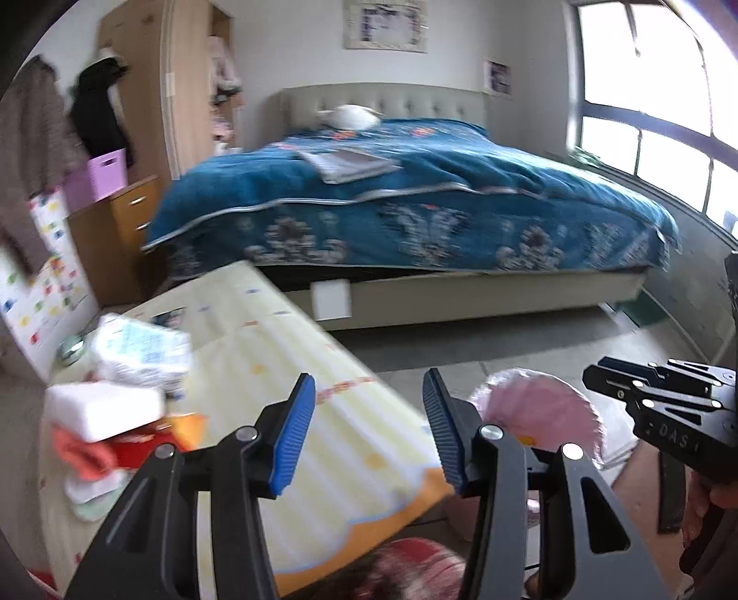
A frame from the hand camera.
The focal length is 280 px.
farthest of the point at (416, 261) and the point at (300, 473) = the point at (416, 261)
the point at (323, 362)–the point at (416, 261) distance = 40cm
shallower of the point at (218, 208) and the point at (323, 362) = the point at (323, 362)
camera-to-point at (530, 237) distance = 60cm
